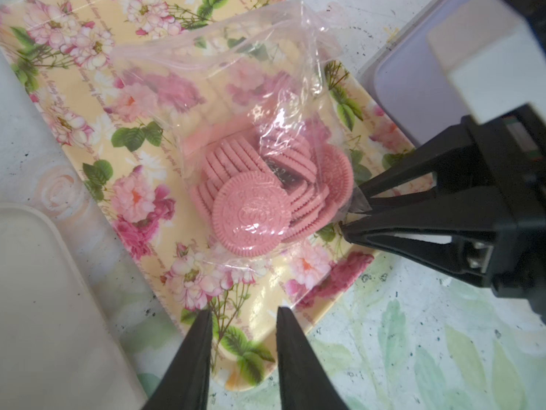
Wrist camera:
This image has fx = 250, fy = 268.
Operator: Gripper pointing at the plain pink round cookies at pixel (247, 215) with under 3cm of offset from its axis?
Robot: yes
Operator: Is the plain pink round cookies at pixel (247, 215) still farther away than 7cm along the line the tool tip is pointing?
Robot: no
